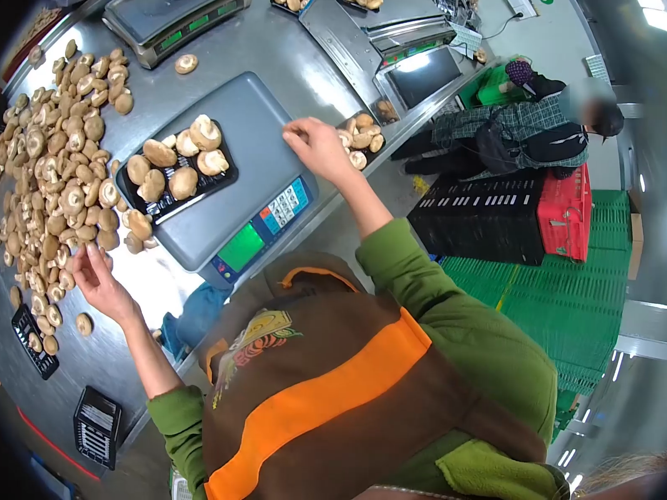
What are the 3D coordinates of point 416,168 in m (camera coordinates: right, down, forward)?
(0.591, -0.582, 1.694)

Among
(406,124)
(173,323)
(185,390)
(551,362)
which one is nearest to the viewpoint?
(551,362)

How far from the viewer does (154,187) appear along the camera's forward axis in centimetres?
31.8

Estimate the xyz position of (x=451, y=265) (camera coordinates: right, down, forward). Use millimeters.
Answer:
(831, 113, 1669)

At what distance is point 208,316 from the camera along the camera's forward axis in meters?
0.493

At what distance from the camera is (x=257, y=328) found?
9.37 inches

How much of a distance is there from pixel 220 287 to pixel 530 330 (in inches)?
55.33

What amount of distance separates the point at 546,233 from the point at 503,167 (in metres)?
0.456

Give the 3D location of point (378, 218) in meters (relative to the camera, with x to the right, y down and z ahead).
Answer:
(0.069, -0.048, 0.387)

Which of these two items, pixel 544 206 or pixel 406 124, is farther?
pixel 544 206

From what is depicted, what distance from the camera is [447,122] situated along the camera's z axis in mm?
1102

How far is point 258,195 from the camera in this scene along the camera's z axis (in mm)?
431

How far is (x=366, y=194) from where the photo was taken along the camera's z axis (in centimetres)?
37.9

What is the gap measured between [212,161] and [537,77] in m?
1.178

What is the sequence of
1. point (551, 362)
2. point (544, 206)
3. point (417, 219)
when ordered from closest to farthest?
point (551, 362) → point (544, 206) → point (417, 219)

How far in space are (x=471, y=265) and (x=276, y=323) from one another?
5.389 feet

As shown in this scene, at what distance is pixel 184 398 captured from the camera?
11.13 inches

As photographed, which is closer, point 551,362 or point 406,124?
point 551,362

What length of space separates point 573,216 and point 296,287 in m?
1.249

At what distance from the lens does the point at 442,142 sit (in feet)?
3.663

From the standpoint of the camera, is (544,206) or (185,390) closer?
(185,390)

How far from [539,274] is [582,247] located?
1.099ft

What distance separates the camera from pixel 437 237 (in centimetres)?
170.1
